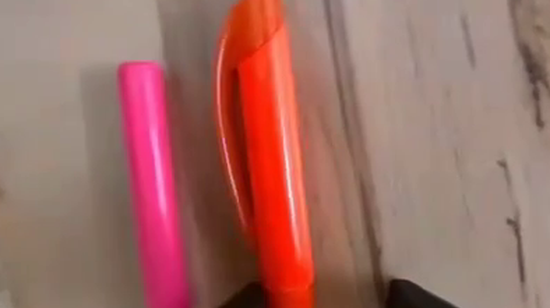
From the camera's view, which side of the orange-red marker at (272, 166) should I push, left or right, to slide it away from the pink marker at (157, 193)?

left

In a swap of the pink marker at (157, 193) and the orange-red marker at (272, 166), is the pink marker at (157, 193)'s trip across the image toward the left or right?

right

